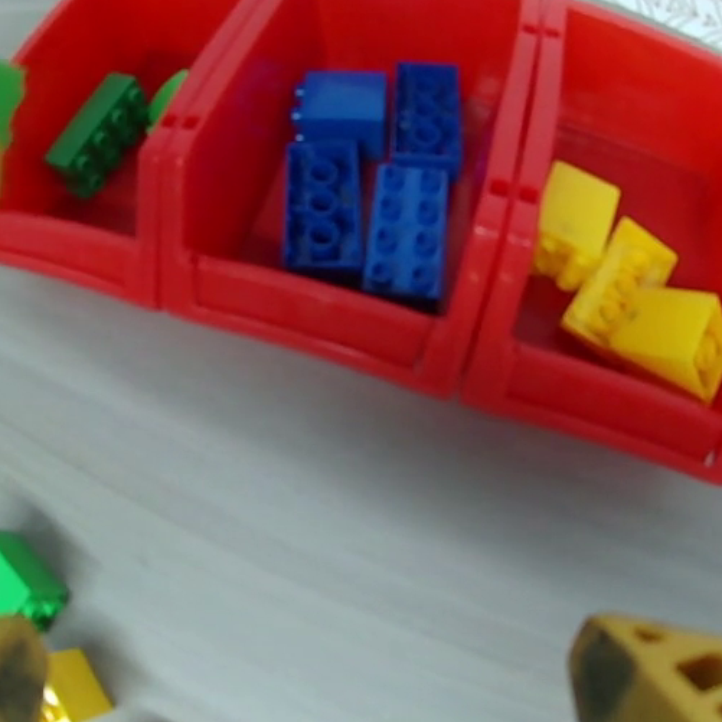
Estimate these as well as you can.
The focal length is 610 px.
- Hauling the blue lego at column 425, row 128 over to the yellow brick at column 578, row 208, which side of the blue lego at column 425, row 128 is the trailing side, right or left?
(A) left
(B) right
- A
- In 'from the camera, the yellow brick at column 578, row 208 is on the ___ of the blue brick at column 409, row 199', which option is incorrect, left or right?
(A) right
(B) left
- B
